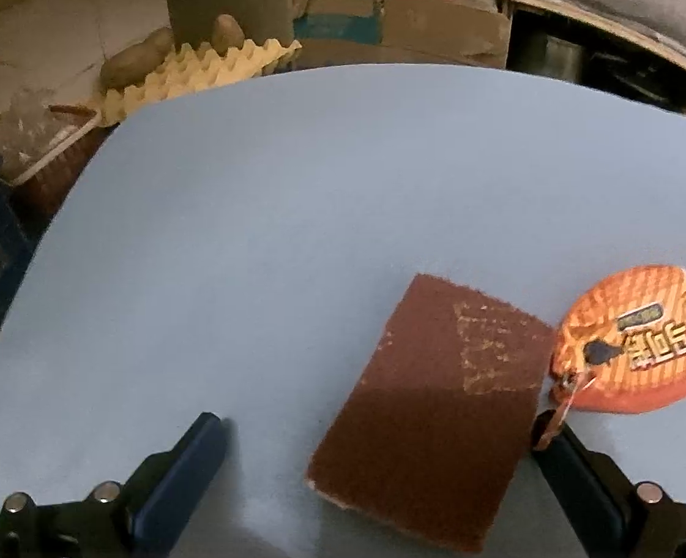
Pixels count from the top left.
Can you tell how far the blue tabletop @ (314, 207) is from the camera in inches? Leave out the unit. 7.1
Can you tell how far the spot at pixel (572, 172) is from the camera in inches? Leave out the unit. 7.7
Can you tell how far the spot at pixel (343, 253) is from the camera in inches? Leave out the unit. 6.3
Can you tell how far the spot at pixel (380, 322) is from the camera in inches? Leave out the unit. 5.4
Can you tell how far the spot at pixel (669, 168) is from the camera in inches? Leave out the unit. 8.3
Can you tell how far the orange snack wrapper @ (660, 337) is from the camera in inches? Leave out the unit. 4.7
